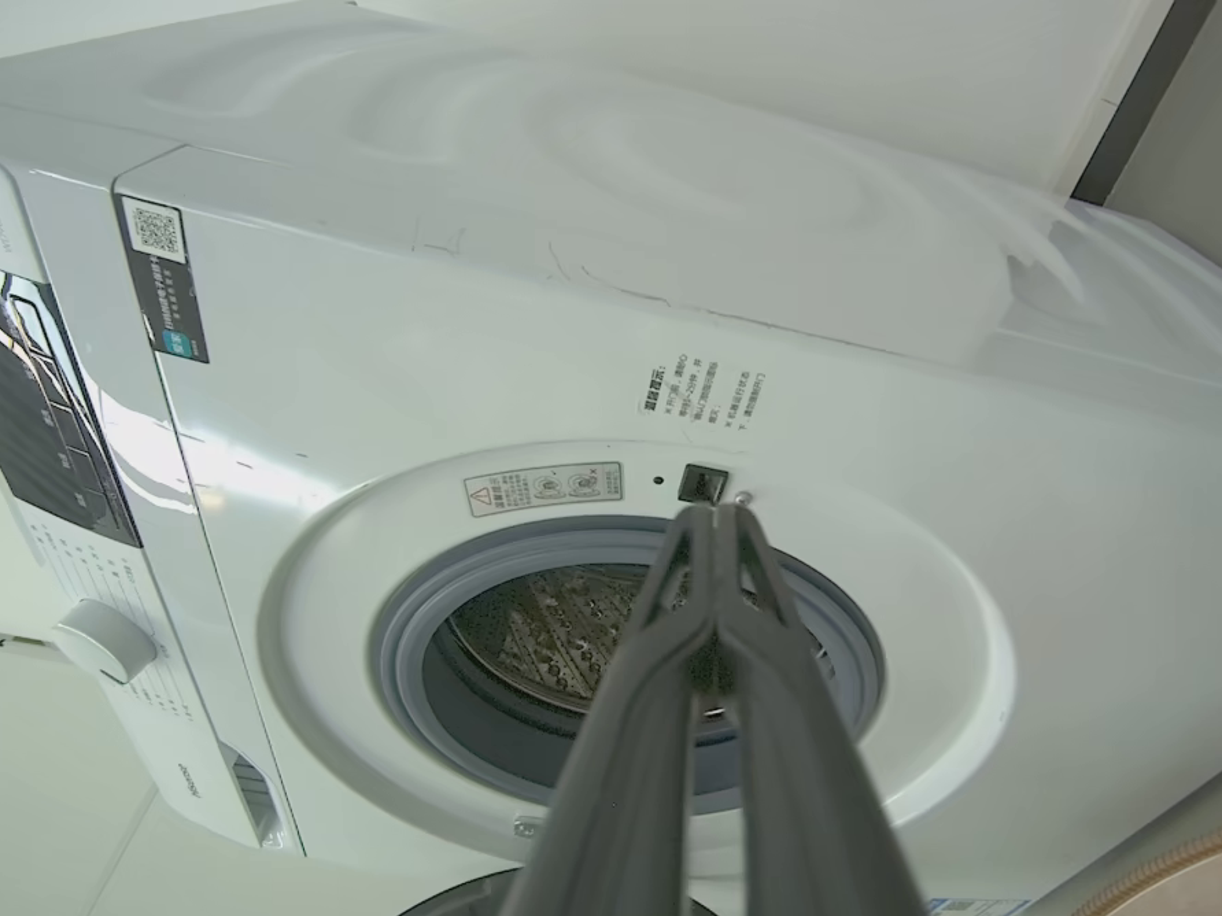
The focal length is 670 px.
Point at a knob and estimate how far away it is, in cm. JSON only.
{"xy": [103, 642], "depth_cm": 38.7}
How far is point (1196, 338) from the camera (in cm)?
41.6
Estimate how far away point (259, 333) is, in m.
0.267
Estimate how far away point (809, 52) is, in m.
0.709
